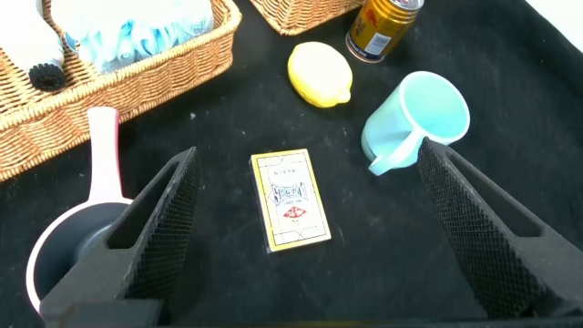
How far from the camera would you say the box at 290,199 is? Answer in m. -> roughly 0.291 m
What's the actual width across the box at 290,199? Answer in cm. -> roughly 6.2 cm
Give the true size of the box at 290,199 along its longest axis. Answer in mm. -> roughly 96 mm
